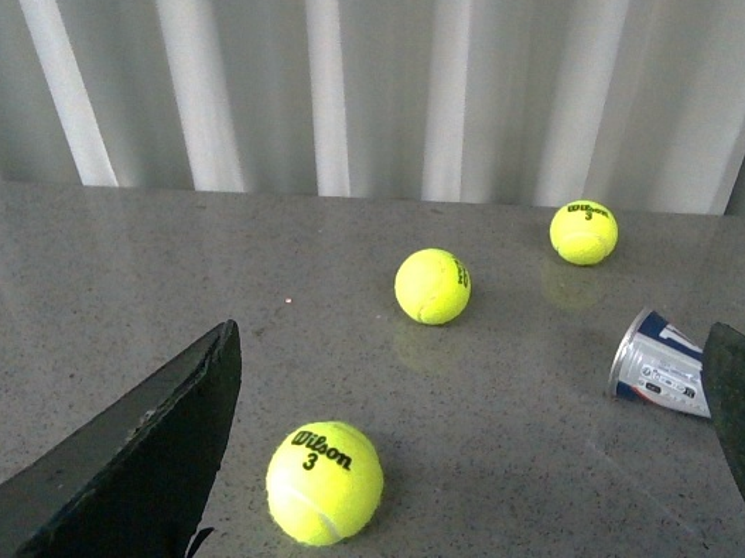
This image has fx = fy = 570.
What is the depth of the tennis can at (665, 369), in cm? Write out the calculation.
True size ~ 5.9 cm
Endpoints: (657, 405), (676, 328)
Size in pixels = sqrt((676 - 657)**2 + (405 - 328)**2) = 79 px
Depth = focal length * true size / size in pixels = 570 * 5.9 / 79 = 42.6 cm
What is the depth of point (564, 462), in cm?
39.3
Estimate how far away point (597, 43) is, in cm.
60.2
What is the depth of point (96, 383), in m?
0.430
